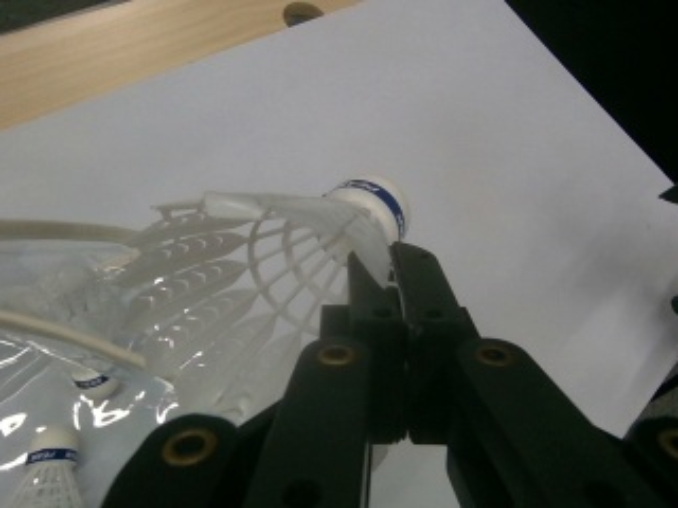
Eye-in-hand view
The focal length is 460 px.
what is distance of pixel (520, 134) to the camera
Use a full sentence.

The z-distance from the camera to pixel (520, 134) is 496 millimeters.

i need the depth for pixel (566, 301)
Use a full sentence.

Seen from the camera, pixel (566, 301) lies at a depth of 434 millimeters.

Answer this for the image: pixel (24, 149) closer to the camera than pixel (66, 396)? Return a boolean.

False

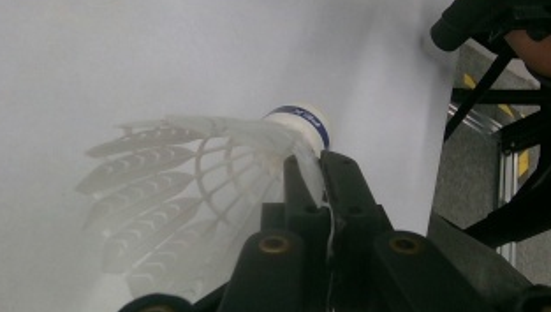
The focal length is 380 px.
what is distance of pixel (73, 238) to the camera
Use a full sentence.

The z-distance from the camera to pixel (73, 238) is 154 millimeters.

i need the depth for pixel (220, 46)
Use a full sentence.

Seen from the camera, pixel (220, 46) lies at a depth of 217 millimeters.

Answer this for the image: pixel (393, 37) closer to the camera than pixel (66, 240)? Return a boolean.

False

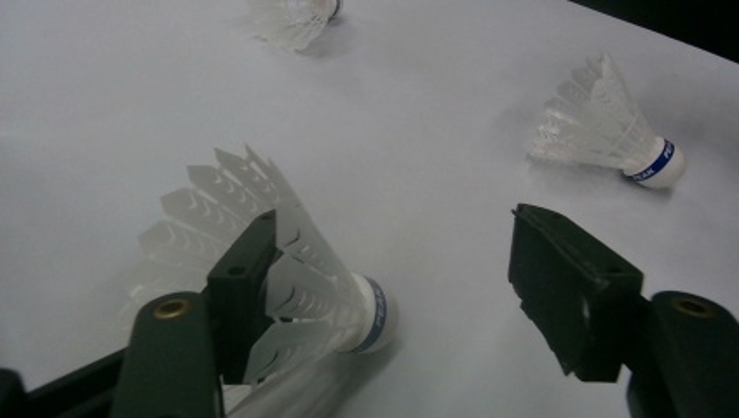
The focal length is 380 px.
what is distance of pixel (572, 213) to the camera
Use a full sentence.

The z-distance from the camera to pixel (572, 213) is 197 millimeters.

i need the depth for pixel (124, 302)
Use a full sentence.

Seen from the camera, pixel (124, 302) lies at a depth of 139 millimeters.

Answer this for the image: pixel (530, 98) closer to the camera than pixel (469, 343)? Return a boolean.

False

